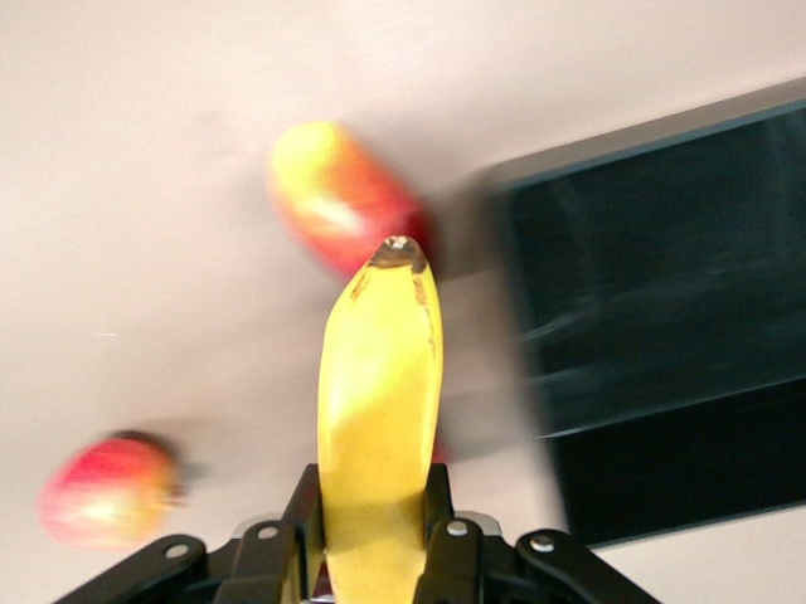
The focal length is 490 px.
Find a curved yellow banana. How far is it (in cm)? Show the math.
Location: (382, 355)
Opposite edges: (319, 420), (436, 420)
Size in pixels = 436 - 319 = 117 px
True size ≈ 3.4 cm
Depth = focal length × true size / size in pixels = 490 × 3.4 / 117 = 14.2 cm
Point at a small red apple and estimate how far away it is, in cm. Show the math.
Location: (107, 500)
Opposite edges: (107, 439), (107, 548)
Size in pixels = 548 - 439 = 109 px
True size ≈ 7.5 cm
Depth = focal length × true size / size in pixels = 490 × 7.5 / 109 = 33.7 cm
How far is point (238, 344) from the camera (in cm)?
35.3
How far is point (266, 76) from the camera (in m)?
0.284
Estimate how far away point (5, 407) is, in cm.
37.1
